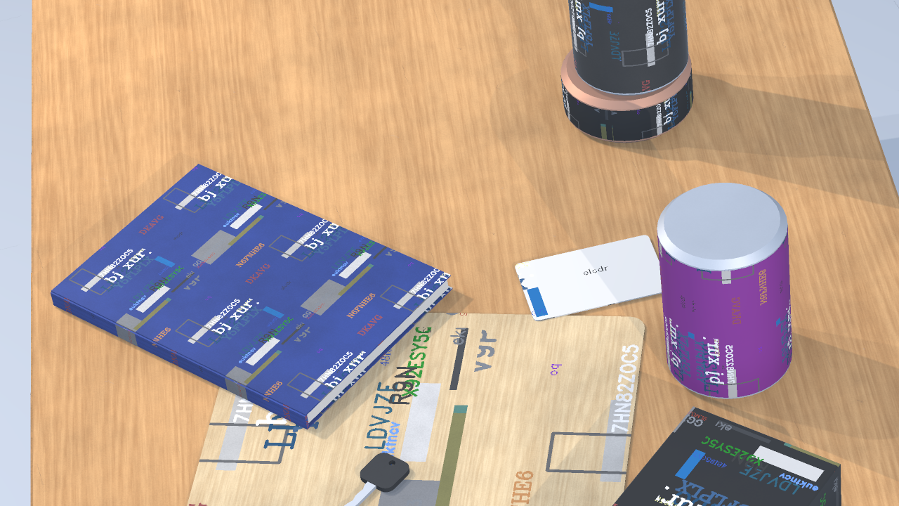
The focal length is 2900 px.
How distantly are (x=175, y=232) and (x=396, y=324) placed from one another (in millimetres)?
174

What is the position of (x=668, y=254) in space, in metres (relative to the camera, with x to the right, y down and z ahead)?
(0.124, 0.001, 1.640)

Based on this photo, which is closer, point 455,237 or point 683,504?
point 683,504

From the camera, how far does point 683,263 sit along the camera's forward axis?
1.633 m

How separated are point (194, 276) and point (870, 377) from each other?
1.388 feet

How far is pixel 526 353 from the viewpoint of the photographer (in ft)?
5.715

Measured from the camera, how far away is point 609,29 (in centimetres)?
182.1

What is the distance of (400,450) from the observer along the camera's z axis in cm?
169.2

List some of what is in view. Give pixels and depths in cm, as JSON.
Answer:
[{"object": "key", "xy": [381, 476], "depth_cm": 167.4}, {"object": "can", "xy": [725, 289], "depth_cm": 163.4}]

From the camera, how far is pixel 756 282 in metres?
1.636

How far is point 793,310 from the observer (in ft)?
5.733

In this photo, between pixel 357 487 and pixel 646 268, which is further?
pixel 646 268

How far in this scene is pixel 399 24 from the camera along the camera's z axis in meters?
1.998

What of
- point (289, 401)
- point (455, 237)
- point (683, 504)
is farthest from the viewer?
point (455, 237)

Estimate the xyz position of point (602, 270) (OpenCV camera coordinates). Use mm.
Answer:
(94, 11, 1788)

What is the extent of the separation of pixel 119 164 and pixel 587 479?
1.430 feet

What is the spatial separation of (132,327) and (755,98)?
0.438m

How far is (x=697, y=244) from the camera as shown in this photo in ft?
5.368
